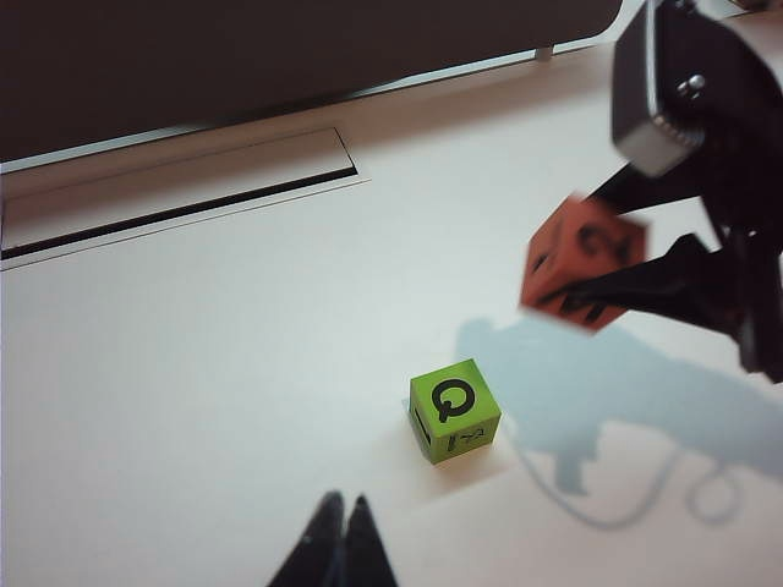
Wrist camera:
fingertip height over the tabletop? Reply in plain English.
The tips are 32.1 centimetres up.
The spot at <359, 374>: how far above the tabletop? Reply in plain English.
Its height is 0.0 centimetres.
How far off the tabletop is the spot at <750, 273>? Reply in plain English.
It's 23.8 centimetres up.
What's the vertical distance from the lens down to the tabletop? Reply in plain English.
The camera is at 41.8 centimetres.
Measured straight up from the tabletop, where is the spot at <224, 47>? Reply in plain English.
Its height is 10.9 centimetres.
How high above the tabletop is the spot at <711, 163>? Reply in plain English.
Its height is 26.5 centimetres.
